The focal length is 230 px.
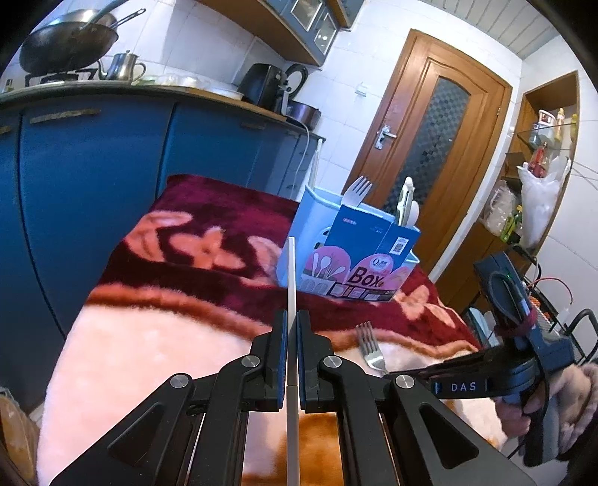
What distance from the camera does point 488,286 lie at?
0.121 metres

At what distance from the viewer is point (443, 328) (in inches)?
12.41

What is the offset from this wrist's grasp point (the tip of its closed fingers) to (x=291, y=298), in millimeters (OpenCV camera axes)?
(-1, -8, 9)

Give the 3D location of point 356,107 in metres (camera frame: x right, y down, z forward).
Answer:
(0.426, -1.011, 1.301)

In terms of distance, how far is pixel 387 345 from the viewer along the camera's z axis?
24.1 cm

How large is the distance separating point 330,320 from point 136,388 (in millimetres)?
204

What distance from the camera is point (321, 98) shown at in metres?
1.351

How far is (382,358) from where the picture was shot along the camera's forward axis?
22.3 centimetres

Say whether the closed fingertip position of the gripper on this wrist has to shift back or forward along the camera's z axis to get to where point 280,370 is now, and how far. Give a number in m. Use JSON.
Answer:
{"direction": "back", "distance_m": 0.050}

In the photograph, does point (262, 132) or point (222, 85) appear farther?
point (222, 85)

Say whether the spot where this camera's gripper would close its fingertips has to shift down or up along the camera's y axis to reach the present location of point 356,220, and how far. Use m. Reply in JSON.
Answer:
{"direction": "up", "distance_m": 0.073}

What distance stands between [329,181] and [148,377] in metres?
1.617

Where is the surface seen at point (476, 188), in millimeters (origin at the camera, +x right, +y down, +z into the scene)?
(1255, -465, 1166)

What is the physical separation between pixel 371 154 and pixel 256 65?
91.7cm

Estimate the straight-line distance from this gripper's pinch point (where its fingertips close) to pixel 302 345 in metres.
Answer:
0.035

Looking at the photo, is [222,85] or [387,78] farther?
[387,78]

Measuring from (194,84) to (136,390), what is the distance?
0.999 metres

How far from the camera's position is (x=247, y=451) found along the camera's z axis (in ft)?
0.356

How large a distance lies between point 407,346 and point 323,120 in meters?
1.582

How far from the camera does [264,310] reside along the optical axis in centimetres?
22.5

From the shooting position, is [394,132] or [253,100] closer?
[253,100]

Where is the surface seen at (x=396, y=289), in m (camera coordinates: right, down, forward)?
(0.157, 0.052, 0.326)

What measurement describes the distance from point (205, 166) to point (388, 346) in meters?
0.690

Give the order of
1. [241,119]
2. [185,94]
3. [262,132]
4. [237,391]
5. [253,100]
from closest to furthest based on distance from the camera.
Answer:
[237,391]
[185,94]
[241,119]
[262,132]
[253,100]

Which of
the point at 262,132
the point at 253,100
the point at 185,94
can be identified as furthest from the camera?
the point at 253,100

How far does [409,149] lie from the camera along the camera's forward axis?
126.8cm

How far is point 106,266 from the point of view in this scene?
18.8 centimetres
